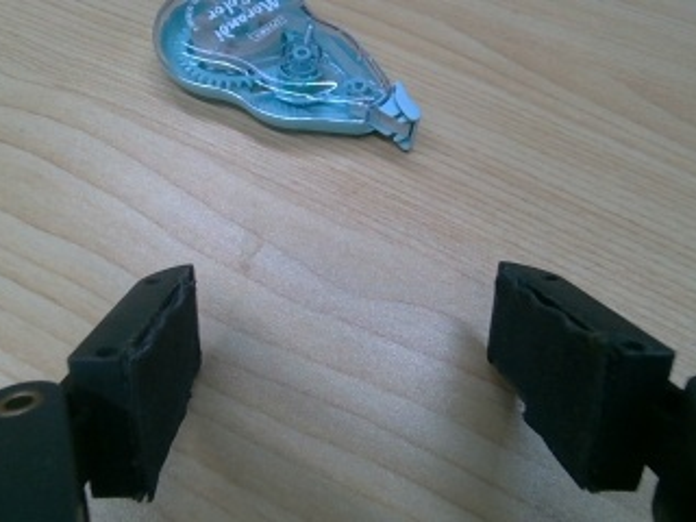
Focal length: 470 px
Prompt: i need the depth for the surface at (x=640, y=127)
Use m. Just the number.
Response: 0.154

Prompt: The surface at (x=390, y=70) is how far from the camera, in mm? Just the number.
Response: 159

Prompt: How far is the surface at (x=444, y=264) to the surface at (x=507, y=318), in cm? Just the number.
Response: 3.6

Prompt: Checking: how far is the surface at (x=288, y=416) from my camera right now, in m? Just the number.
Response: 0.099

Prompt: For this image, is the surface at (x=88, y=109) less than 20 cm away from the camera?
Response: yes

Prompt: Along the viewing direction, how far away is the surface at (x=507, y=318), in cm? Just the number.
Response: 8.7

